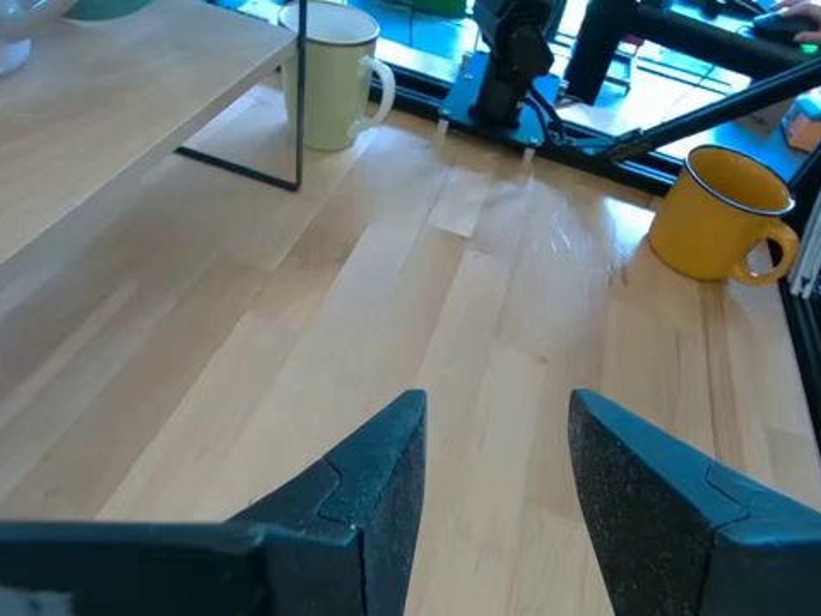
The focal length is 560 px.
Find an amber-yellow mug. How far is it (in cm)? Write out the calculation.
Position in the image: (726, 204)
Opposite edges: (669, 192), (793, 254)
Size in pixels = √((793 - 669)² + (254 - 192)²) = 139 px
Physical size ≈ 12.8 cm
Depth = focal length · physical size / size in pixels = 560 · 12.8 / 139 = 51.6 cm
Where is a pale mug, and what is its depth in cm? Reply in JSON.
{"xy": [342, 28], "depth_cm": 52.2}
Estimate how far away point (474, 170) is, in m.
0.632
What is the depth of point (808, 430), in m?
0.469
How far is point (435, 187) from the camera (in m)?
0.592
